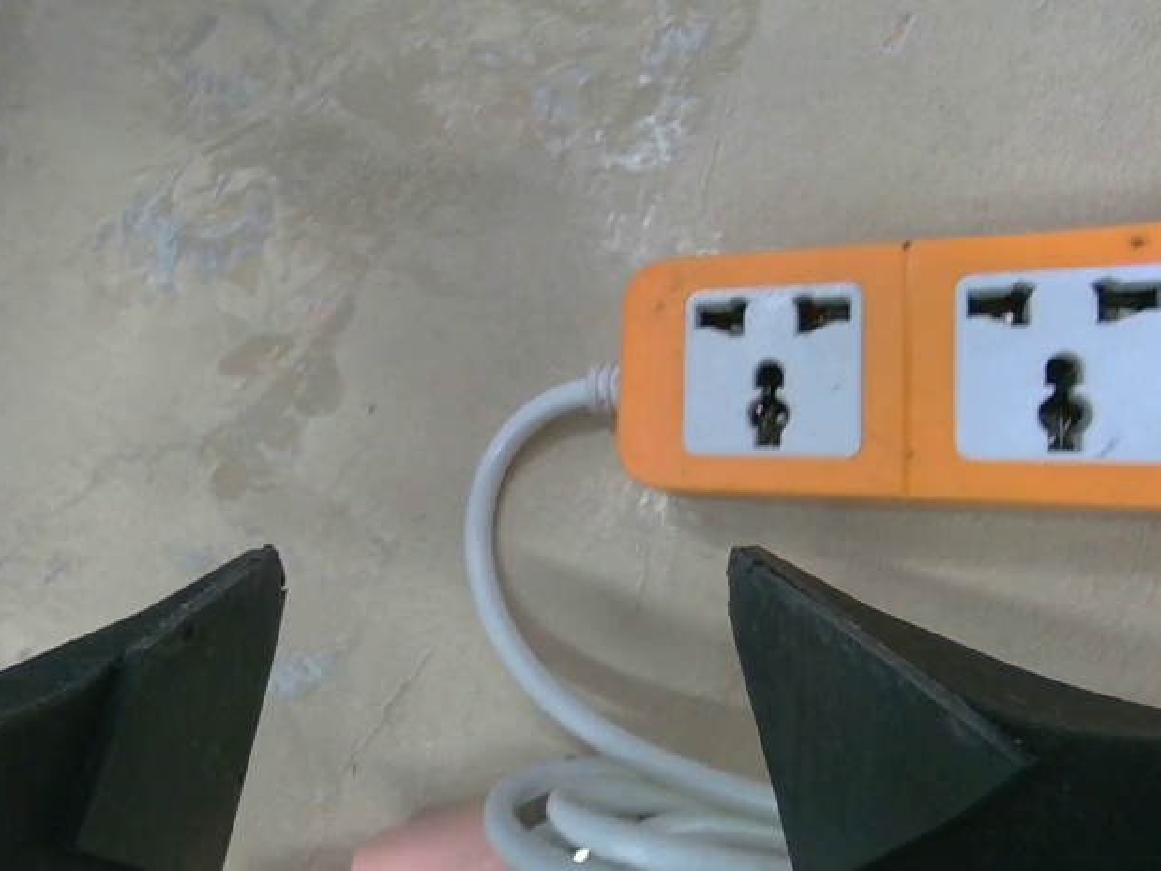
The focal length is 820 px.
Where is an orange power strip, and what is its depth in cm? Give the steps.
Position in the image: (1045, 368)
Edge pixels: (956, 241), (956, 500)
Apparent size = 500 - 241 = 259 px
True size ~ 4.7 cm
Depth = focal length * true size / apparent size = 820 * 4.7 / 259 = 14.9 cm
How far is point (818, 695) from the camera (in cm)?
10.5
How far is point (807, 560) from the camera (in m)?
0.182
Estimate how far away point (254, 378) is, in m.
0.251
